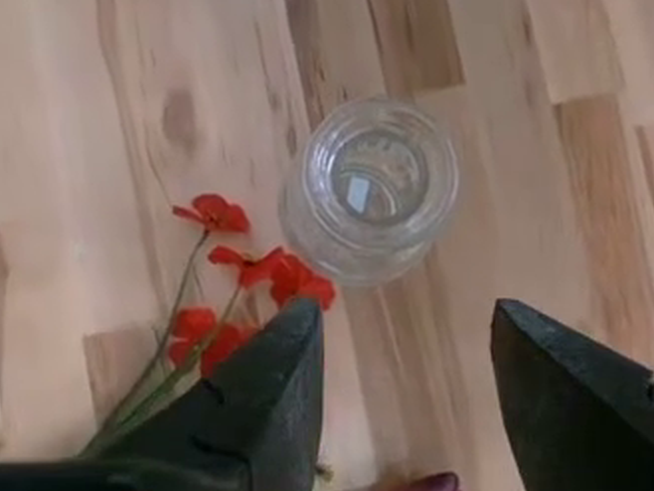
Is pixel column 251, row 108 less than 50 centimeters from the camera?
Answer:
Yes
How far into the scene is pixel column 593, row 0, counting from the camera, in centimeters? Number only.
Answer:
34.7
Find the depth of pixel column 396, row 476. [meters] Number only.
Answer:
0.332
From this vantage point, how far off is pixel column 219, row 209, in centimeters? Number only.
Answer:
33.4
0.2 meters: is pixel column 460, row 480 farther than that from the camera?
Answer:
Yes
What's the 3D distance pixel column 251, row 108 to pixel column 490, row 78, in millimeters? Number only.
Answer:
130
